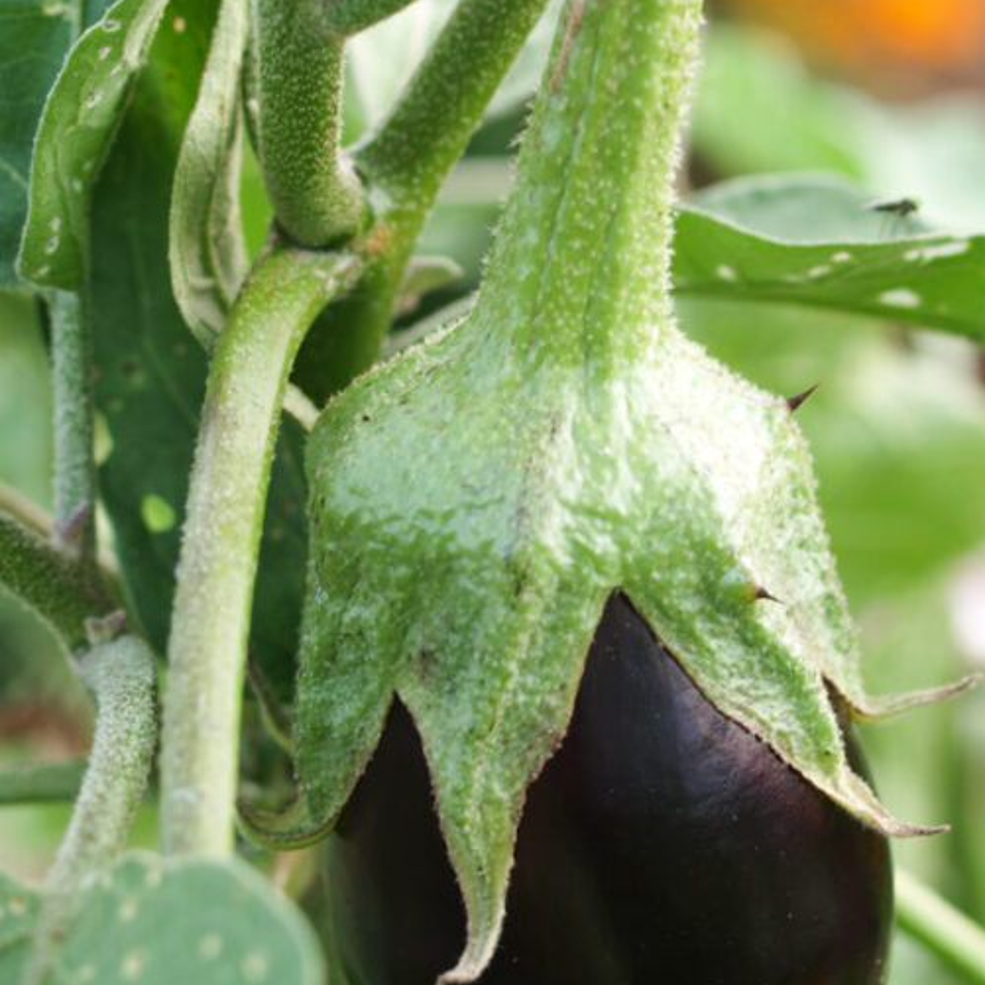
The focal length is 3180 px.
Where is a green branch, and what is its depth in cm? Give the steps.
Position in the image: (229, 539)
Edges: (179, 852), (282, 248)
Size in pixels = sqrt((282 - 179)**2 + (852 - 248)**2) = 613 px
Actual size ~ 7.0 cm
Distance = focal length * actual size / size in pixels = 3180 * 7.0 / 613 = 36.3 cm
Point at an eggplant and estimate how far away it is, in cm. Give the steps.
Position in the image: (620, 932)
Edges: (339, 946), (891, 921)
Size in pixels = sqrt((891 - 339)**2 + (946 - 921)**2) = 553 px
Actual size ~ 6.7 cm
Distance = focal length * actual size / size in pixels = 3180 * 6.7 / 553 = 38.5 cm
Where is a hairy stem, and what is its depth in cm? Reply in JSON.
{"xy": [618, 69], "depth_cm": 38.3}
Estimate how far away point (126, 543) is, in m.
0.45
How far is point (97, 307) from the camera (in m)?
0.45
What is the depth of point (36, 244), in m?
0.43
